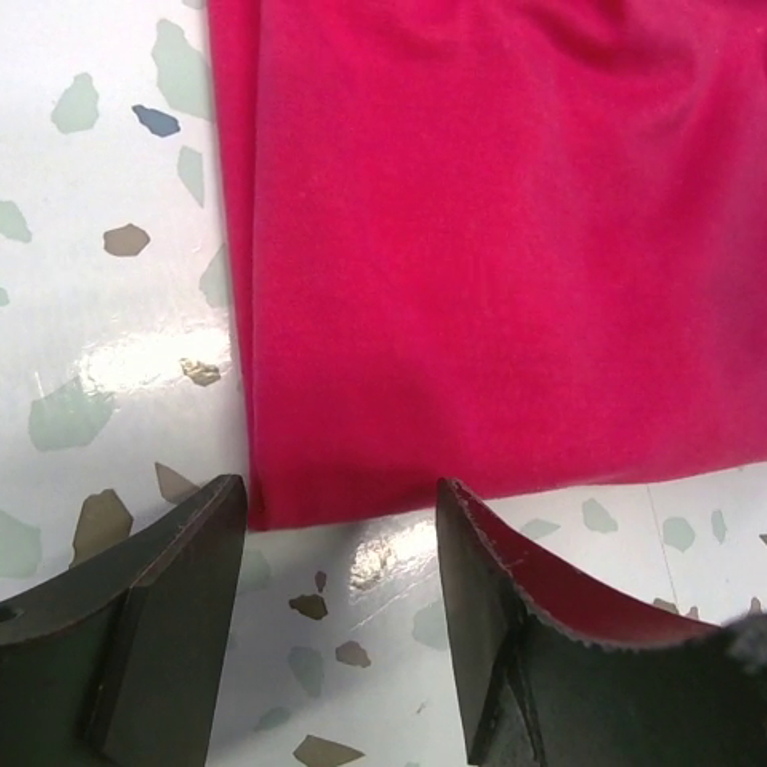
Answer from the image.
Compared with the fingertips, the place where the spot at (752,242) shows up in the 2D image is higher.
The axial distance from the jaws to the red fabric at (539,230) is 7.3 centimeters.
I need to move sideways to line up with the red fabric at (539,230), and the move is 5.7 centimeters to the right.
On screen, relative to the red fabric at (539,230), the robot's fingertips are lower.
